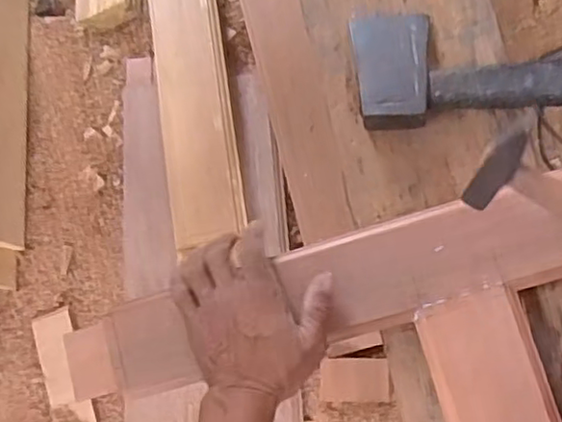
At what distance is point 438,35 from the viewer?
1.989 ft

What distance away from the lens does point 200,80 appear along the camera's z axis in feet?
2.622

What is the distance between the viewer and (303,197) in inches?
30.97

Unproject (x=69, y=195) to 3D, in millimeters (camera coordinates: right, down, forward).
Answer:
(-268, -19, 840)

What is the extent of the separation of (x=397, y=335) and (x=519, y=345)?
0.350 feet

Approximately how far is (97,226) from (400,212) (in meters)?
0.411

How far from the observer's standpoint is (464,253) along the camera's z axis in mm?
542

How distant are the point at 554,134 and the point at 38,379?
0.961 m

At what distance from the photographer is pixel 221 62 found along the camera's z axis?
815mm

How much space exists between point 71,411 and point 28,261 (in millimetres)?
187

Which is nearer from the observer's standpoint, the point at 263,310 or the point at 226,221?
the point at 263,310

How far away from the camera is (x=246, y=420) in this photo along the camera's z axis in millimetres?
488

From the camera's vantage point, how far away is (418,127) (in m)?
0.595

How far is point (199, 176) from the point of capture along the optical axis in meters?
0.771

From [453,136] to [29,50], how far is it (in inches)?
24.49

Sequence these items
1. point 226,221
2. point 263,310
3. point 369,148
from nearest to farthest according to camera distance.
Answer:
point 263,310 → point 369,148 → point 226,221

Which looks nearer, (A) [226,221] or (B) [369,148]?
(B) [369,148]

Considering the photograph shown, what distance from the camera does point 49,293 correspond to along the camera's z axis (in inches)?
30.45

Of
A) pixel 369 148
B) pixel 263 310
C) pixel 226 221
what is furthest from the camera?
pixel 226 221

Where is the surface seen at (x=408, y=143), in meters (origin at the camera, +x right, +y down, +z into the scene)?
(0.120, -0.063, 0.598)

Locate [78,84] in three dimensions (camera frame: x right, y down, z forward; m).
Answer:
(-0.276, -0.174, 0.906)

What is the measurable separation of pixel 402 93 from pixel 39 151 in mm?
513
